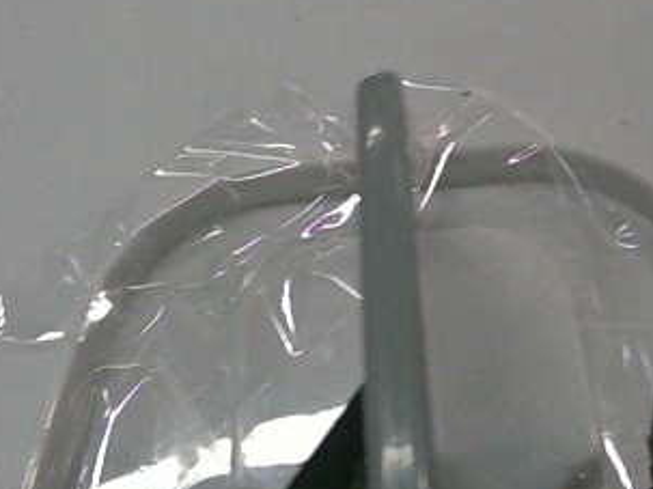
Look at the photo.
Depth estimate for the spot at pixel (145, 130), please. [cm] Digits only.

15.1

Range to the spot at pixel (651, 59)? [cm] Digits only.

14.4

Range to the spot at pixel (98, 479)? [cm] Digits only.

11.9

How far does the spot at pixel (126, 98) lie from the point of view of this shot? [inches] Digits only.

6.2

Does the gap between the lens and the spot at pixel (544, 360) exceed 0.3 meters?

Nope

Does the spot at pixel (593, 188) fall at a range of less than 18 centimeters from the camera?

Yep

